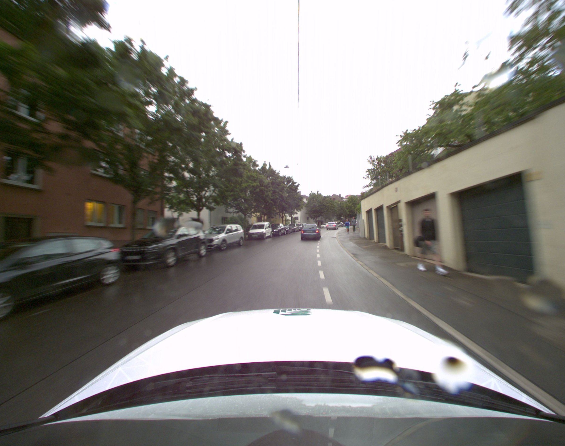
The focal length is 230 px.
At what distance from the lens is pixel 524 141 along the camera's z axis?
4189 mm

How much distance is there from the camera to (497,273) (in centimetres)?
528

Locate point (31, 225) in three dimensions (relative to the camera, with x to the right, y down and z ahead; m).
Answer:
(-10.88, 0.09, 10.24)

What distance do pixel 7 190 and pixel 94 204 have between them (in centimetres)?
381

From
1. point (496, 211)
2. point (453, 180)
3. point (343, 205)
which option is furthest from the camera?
point (343, 205)

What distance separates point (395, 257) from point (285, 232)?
75.1ft

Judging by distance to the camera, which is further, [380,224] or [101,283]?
[380,224]

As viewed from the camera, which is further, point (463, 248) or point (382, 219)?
point (382, 219)

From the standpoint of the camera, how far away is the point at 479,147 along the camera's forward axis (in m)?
5.27

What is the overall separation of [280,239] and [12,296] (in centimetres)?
1769

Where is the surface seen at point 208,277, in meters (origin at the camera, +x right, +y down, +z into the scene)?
(-2.07, 1.53, 6.52)

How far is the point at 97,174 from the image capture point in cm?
1325

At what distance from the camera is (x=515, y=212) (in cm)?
468

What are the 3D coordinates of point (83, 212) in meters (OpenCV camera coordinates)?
(-10.51, -0.56, 12.37)

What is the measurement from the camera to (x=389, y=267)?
7.24m

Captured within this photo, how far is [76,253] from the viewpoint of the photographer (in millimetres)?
5605

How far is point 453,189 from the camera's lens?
634cm

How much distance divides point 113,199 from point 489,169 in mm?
17597

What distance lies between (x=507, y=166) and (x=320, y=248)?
9.81m

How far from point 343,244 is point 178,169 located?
37.7 ft

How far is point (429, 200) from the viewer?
26.0 feet

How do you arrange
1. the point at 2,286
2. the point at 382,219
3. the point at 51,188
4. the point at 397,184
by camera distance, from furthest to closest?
the point at 382,219
the point at 51,188
the point at 397,184
the point at 2,286

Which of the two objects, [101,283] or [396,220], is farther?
[396,220]
